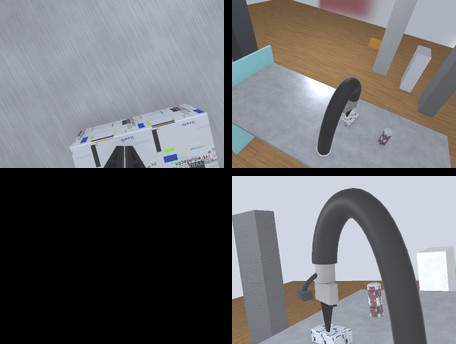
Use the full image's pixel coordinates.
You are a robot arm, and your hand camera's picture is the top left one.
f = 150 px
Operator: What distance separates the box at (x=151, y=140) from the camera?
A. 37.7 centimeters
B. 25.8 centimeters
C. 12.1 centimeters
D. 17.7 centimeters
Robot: C
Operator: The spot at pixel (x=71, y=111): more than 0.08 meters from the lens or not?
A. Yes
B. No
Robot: A
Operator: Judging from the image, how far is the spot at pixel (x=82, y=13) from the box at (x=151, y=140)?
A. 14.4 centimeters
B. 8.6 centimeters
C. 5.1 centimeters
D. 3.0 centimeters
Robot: A
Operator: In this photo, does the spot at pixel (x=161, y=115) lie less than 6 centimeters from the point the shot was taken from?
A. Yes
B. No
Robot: B
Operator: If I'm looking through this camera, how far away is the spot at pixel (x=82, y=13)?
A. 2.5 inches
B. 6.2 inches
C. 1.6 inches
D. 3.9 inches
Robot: B
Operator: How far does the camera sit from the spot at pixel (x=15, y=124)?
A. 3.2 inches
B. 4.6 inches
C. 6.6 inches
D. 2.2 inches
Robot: C
